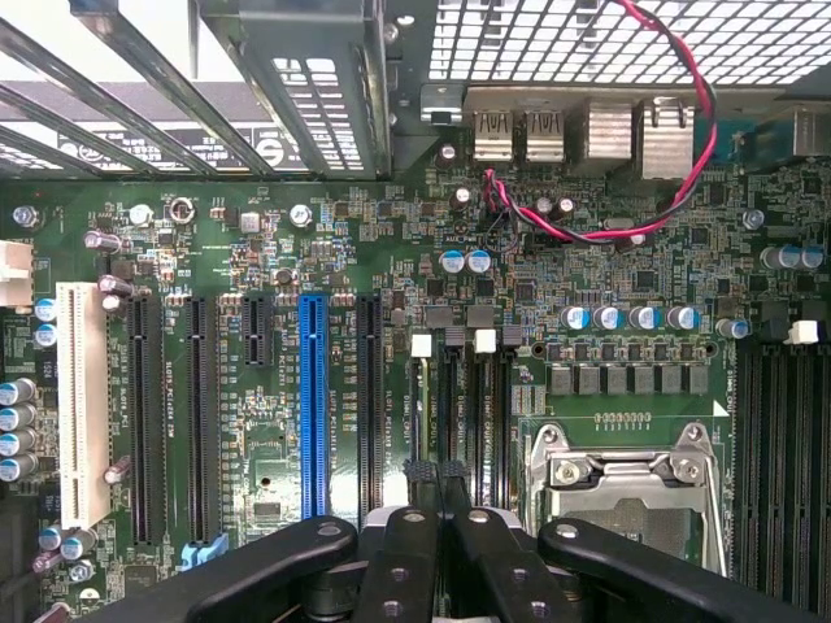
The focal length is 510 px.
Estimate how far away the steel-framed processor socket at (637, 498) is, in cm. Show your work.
True size ~ 7.2 cm
Opposite edges: (529, 500), (720, 497)
Apparent size = sqrt((720 - 529)**2 + (500 - 497)**2) = 191 px
Depth = focal length * true size / apparent size = 510 * 7.2 / 191 = 19.2 cm
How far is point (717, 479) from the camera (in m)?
0.195
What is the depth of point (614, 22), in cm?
11.9
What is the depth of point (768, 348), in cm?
18.2
